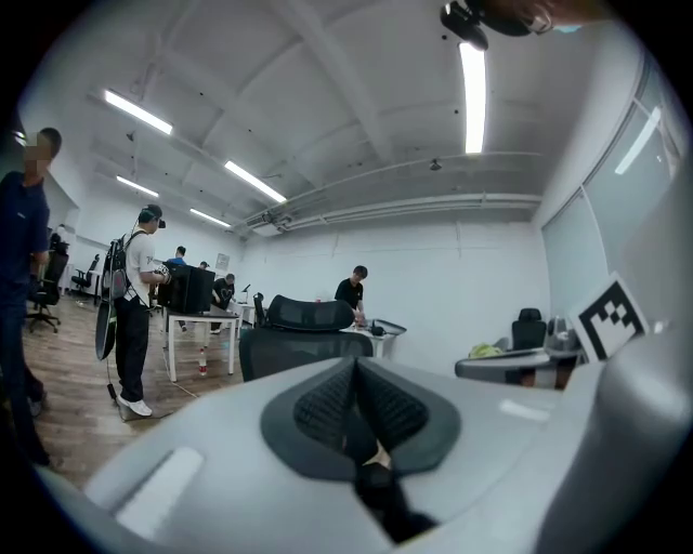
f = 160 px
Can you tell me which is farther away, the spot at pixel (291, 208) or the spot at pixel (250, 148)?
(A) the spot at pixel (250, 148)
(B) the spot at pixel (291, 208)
(B) the spot at pixel (291, 208)
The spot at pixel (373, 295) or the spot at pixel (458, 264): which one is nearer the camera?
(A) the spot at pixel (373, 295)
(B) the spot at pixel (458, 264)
(B) the spot at pixel (458, 264)
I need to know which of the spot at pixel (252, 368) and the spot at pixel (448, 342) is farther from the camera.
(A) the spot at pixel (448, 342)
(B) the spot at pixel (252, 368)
(A) the spot at pixel (448, 342)
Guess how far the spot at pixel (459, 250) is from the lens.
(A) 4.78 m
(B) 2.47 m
(B) 2.47 m
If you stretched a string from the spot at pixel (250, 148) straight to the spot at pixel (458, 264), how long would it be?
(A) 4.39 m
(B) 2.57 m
(A) 4.39 m
